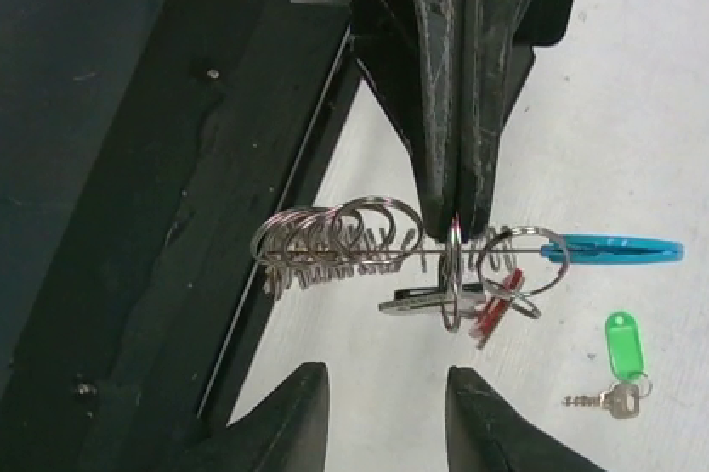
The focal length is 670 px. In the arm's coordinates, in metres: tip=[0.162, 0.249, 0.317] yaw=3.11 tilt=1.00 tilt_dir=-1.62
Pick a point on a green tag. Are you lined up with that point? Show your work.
Green tag: pixel (624, 340)
Going straight down, the gripper lands at: (379, 387)
Offset right in the image: about 0.172 m
Offset up in the image: about 0.033 m
Image right, in the arm's axes = (cos(yaw), sin(yaw)) = (cos(3.11), sin(3.11)) = (-1.000, 0.032)
Image up, in the arm's axes = (-sin(yaw), cos(yaw)) = (-0.032, -1.000)
Move = offset right * image right + offset up * image up = 0.172 * (-1.000, 0.032) + 0.033 * (-0.032, -1.000) = (-0.173, -0.027) m
New position = tip + move = (0.162, 0.249) + (-0.173, -0.027) = (-0.011, 0.222) m
Distance to move = sqrt((-0.173)^2 + (-0.027)^2) = 0.175 m
Lined up (within 0.02 m)? 0.175 >= 0.02, so no
